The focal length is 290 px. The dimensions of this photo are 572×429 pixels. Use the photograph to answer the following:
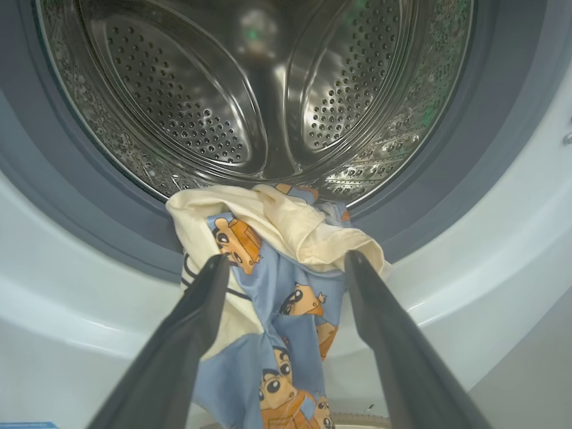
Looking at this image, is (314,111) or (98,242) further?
(314,111)

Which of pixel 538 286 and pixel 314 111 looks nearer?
pixel 538 286

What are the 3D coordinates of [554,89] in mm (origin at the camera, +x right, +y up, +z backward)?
(157, 73, -159)

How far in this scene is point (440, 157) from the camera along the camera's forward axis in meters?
0.239

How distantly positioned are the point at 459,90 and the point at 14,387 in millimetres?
434

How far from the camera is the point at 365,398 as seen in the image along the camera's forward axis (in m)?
0.300

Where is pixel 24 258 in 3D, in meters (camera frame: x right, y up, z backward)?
(-0.167, -0.028, -0.185)

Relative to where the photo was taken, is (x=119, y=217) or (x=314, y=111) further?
(x=314, y=111)

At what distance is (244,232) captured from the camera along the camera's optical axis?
7.44 inches

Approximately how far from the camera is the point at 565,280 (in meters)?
0.212

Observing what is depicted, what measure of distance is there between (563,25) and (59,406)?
455mm

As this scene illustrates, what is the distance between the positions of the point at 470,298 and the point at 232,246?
200 mm

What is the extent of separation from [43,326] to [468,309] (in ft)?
1.053

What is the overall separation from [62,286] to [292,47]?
16.46 inches

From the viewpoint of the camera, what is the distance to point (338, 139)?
1.757 ft

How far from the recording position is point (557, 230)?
20.3 centimetres

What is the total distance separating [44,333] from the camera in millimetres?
200

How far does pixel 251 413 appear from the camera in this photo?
0.169 metres

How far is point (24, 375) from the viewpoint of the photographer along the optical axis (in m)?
0.225

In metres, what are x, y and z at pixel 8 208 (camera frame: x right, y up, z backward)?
(-0.159, 0.003, -0.165)

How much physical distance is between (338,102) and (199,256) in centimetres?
41.2
